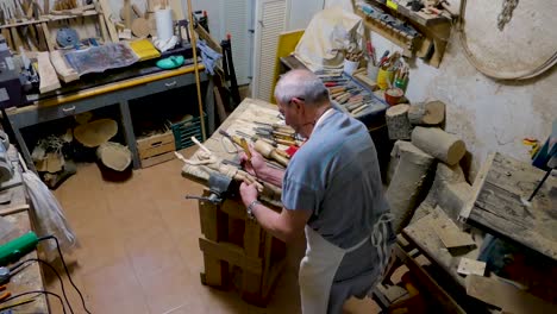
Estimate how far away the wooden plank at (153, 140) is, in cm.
340.2
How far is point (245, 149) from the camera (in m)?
2.016
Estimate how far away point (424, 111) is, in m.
2.691
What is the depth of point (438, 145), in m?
2.541
